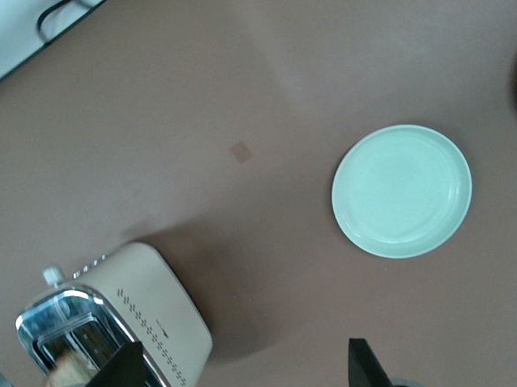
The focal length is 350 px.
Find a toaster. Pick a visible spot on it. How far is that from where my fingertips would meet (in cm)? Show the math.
Where the fingertips would meet: at (248, 347), depth ≈ 16.4 cm
Toaster: at (127, 297), depth ≈ 46.6 cm
Forward = object depth − fingertip depth = 46.6 − 16.4 = 30.2 cm
Right of the fingertips ≈ -18.2 cm
Down from the fingertips ≈ 4.7 cm
Straight-line distance = √(forward² + right² + down²) = √(30.2² + (-18.2)² + 4.7²) = 35.6 cm
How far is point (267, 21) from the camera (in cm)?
48.3
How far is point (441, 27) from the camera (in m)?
0.461
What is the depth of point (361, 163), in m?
0.511
